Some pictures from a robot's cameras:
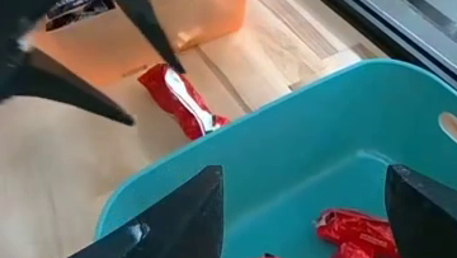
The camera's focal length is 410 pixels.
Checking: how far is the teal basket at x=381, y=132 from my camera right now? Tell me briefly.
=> Depth: 27.4 cm.
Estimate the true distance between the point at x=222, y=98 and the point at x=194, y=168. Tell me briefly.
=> Close to 12.5 cm.
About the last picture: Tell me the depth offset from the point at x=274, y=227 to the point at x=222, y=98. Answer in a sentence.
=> The point at x=222, y=98 is farther by 7.5 cm.
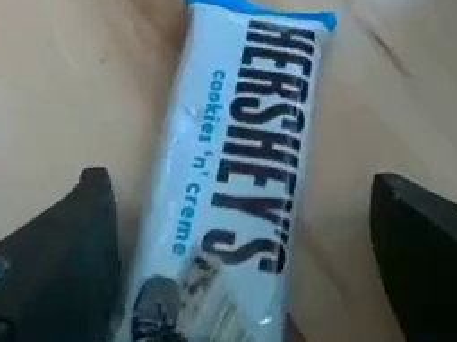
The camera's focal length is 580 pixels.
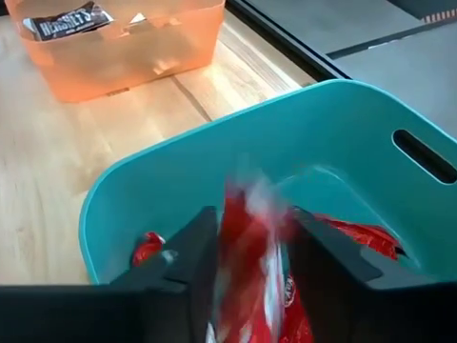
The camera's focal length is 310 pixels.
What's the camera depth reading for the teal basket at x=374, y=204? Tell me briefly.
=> Roughly 23.6 cm.
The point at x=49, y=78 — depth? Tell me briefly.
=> Close to 26.5 cm.
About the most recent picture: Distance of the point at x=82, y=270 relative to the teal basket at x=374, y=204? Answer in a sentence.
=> They're about 21.2 cm apart.
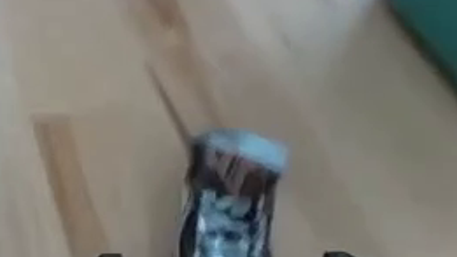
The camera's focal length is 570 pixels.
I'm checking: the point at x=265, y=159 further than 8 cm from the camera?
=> yep
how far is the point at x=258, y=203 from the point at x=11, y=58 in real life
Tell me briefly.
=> Looks like 10.3 cm.
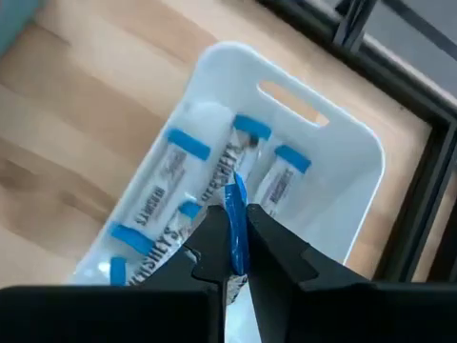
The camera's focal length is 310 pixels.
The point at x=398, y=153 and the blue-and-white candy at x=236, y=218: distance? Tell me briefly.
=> 27.0 cm or so.
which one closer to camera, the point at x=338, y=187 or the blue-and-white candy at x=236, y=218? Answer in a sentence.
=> The nearer one is the blue-and-white candy at x=236, y=218.
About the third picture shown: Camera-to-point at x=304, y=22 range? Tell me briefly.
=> Roughly 214.0 cm from the viewpoint.
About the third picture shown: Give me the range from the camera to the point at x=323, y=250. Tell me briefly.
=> 7.8 cm.
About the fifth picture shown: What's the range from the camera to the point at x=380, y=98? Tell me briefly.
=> Approximately 31.0 cm.
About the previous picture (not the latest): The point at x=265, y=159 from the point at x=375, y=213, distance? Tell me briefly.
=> Roughly 4.0 cm.
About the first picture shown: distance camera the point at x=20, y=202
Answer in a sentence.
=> I'd say 29.6 cm.
